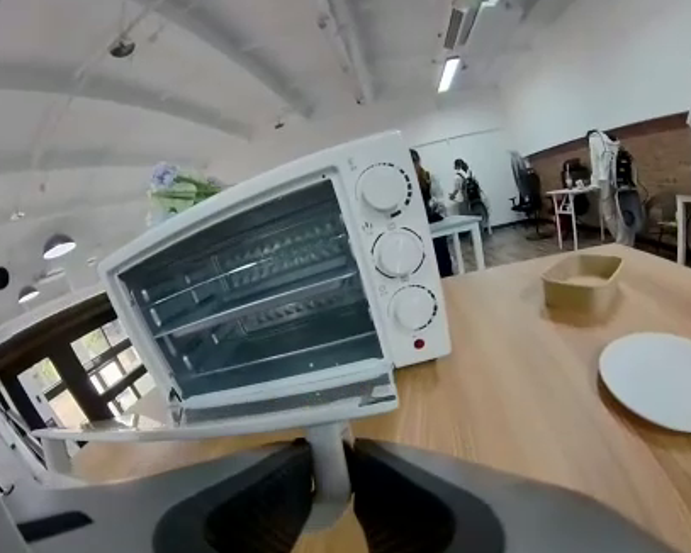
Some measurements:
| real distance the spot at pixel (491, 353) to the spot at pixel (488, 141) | 6.73 m |
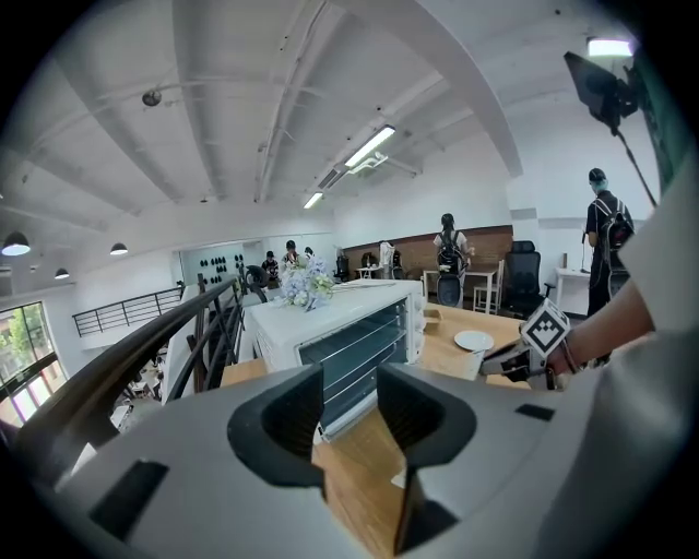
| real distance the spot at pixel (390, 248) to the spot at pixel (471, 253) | 1.82 m |
